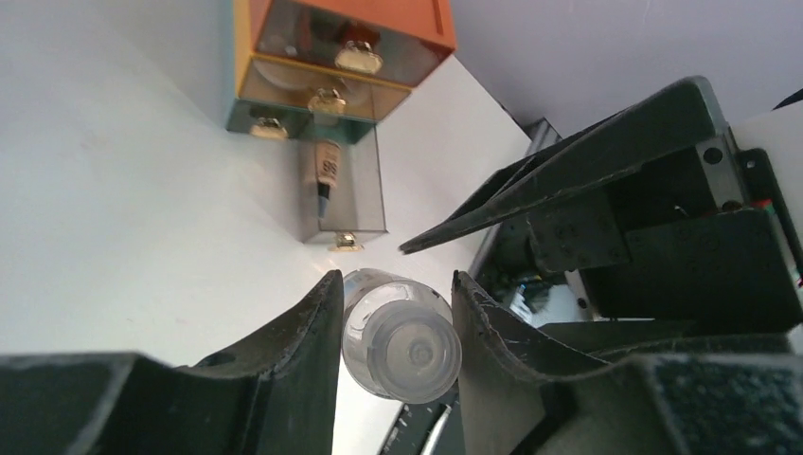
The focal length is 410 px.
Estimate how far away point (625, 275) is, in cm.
18.1
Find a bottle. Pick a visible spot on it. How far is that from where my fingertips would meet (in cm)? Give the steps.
Where the fingertips would meet: pixel (399, 277), depth: about 14.9 cm
Bottle: pixel (402, 354), depth: about 12.0 cm
Ahead = object depth - fingertip depth = 12.0 - 14.9 = -2.9 cm
Right of the fingertips: about 0.1 cm
Down from the fingertips: about 1.9 cm
Total distance = sqrt(ahead^2 + right^2 + down^2) = sqrt((-2.9)^2 + 0.1^2 + 1.9^2) = 3.5 cm
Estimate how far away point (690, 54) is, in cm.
59.0
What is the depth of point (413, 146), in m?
0.60
